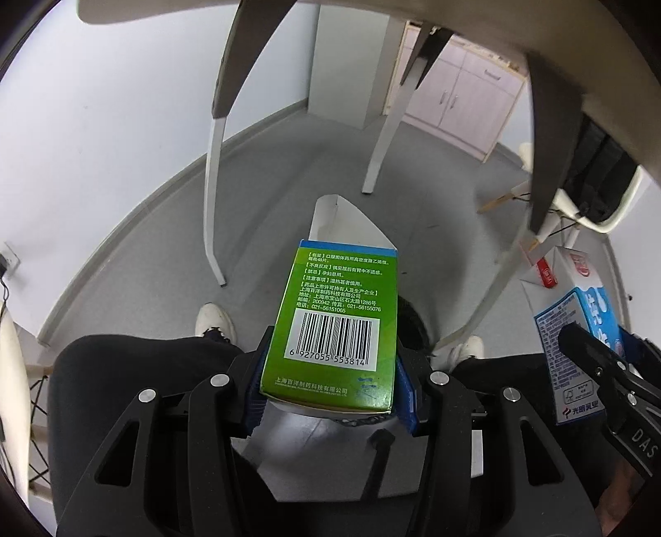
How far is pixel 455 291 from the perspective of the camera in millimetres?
815

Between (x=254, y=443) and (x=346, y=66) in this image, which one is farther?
(x=346, y=66)

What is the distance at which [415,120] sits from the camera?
4.749 feet

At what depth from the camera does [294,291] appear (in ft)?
0.335

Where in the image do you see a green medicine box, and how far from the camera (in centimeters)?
(336, 314), 9.5 centimeters

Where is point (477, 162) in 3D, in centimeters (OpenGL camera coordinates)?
(100.4, 73.7, -138.1)

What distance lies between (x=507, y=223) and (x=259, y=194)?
122.0cm

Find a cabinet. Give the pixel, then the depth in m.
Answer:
(463, 99), 1.145 m

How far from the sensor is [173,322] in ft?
2.106

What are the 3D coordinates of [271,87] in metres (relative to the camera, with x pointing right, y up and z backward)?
(-0.297, 0.964, -1.051)

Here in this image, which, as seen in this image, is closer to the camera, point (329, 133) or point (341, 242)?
point (341, 242)

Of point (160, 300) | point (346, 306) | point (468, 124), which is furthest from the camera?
point (468, 124)

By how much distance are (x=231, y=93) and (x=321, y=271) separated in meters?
0.362

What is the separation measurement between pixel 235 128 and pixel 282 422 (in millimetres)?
1228

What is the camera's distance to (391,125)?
691 millimetres

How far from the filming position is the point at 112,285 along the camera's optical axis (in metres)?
0.660

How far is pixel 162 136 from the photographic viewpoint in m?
0.706

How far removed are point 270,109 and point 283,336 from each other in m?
1.453

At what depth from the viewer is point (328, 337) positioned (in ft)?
0.293
